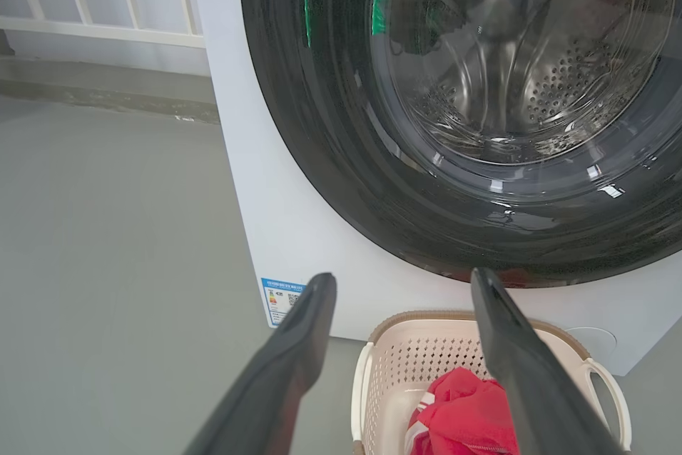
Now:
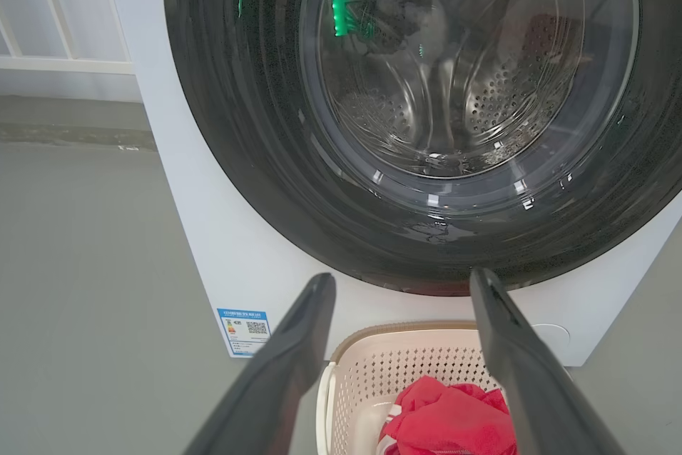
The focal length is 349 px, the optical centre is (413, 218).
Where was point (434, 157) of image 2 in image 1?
[498, 141]
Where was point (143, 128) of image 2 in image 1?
[203, 100]
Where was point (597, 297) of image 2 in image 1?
[651, 305]
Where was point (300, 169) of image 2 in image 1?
[358, 143]
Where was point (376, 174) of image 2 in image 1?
[436, 157]
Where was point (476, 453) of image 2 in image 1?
[512, 453]
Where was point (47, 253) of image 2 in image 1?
[105, 213]
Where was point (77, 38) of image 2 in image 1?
[143, 10]
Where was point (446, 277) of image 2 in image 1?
[494, 266]
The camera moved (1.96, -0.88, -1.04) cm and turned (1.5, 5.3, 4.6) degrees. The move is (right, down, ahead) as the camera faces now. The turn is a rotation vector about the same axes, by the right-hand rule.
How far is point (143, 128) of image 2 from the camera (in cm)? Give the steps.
Match in image 1: (203, 100)
Lens distortion: small
Corrected for the turn = (203, 100) rotated by (-1.5, -5.3, -4.6) degrees = (149, 122)
Shift in x = 149 − 143 = 6 px, too small to triangulate
Depth ≈ 87.6 cm
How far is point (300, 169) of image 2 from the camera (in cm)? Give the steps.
Match in image 1: (358, 143)
Lens distortion: small
Corrected for the turn = (358, 143) rotated by (-1.5, -5.3, -4.6) degrees = (319, 157)
Shift in x = 319 − 300 = 19 px
Pixels from centre = 319 − 413 = -94 px
Depth = (focal length × move right − pixels from centre × move ahead) ÷ shift = (349 × 1.96 − (-94) × (-1.04)) ÷ 19 = (684.04 − 97.76) ÷ 19 = 586.28 ÷ 19 = 30.9 cm
